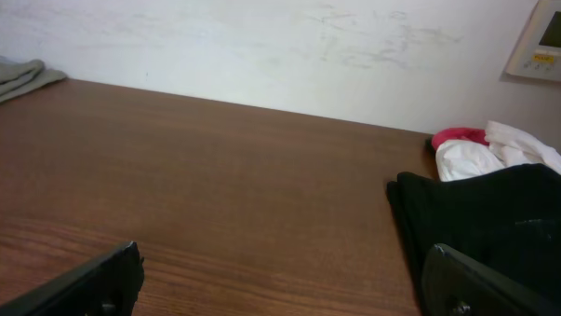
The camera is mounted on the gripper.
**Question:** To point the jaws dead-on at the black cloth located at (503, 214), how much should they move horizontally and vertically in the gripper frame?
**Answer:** 26.9 cm to the right; 15.7 cm down

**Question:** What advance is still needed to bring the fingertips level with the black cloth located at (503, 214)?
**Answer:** about 23.0 cm

